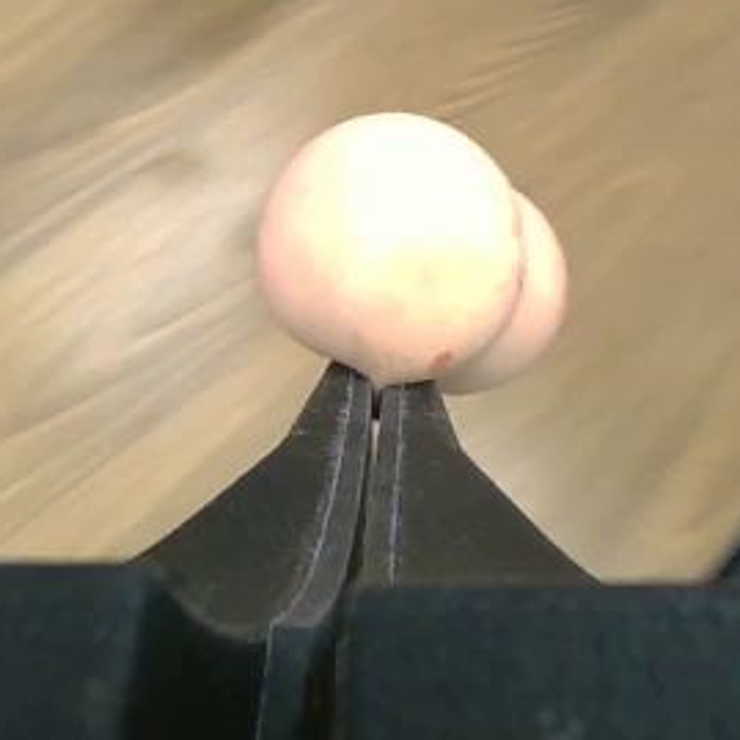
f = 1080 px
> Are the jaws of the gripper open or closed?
The jaws of the gripper are closed or very nearly closed, with their tips almost touching.
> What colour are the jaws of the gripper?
The jaws of the gripper are black or dark grey.
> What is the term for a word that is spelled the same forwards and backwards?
Such a word is called a palindrome.
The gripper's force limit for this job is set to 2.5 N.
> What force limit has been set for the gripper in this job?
The force limit has been set to 2.5 N.
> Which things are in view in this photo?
The photo shows a rounded, pale pinkish object with two lobes, the dark jaws of a gripper and a blurred brown, streaked background.
> Judging by the image, how wide do you think the thing at x=403, y=248 is? Give it in mm.
41 mm or so.
